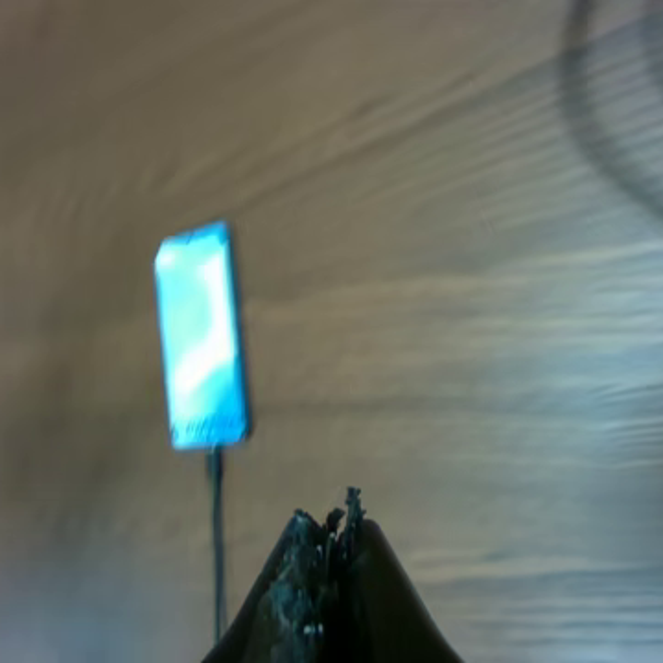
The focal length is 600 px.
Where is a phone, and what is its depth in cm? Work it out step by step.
Position in the image: (194, 256)
Edges: (189, 232), (212, 448)
Size in the image = √((212 - 189)² + (448 - 232)²) = 217 px
True size ≈ 16.4 cm
Distance = focal length × true size / size in the image = 600 × 16.4 / 217 = 45.3 cm
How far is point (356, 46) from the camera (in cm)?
39.9
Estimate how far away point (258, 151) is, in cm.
43.7
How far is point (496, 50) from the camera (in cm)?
35.0
